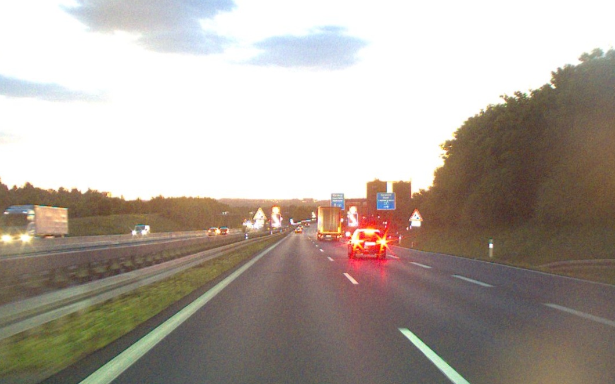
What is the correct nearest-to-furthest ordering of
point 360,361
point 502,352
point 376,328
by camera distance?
point 360,361
point 502,352
point 376,328

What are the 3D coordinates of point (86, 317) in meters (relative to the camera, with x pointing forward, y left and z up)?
(14.12, 3.32, -1.80)

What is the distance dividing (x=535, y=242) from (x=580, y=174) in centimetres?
453

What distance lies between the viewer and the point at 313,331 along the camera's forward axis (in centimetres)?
1404

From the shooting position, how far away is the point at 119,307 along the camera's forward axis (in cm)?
1569

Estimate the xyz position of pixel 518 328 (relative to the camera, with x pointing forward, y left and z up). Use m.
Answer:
(14.42, -3.26, -2.01)

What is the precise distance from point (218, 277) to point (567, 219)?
30.7 meters

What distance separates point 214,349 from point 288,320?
3958 mm

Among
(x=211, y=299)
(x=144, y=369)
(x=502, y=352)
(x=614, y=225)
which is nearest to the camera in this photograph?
(x=144, y=369)

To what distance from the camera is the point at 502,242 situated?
197 ft

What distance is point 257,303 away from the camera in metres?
18.8

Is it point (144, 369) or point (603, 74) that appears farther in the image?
point (603, 74)

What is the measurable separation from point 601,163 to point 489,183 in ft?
85.9

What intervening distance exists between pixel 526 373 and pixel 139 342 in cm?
522

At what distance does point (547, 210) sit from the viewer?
2144 inches

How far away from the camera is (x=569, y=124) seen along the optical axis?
216 ft

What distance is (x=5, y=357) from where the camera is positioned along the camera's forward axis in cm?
1022

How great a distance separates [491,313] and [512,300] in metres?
3.40

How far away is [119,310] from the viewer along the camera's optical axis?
51.0ft

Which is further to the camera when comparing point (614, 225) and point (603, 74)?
point (603, 74)

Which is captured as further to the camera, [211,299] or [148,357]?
[211,299]

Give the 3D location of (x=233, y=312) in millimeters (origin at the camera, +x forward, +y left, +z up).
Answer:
(16830, 1324, -2078)

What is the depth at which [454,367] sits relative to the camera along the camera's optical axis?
33.9 ft
